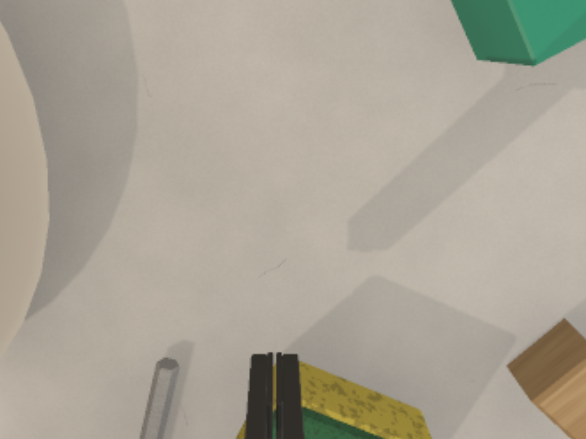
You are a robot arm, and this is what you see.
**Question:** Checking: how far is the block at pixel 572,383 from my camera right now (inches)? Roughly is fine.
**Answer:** Approximately 7in.

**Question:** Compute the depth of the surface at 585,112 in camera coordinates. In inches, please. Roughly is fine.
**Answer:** It's about 6in away.

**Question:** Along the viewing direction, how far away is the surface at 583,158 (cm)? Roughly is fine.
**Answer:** I'd say 17cm.

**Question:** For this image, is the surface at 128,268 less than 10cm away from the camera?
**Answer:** No.

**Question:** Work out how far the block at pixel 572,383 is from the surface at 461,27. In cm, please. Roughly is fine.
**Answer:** roughly 12cm

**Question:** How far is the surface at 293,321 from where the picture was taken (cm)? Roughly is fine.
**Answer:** About 18cm from the camera.

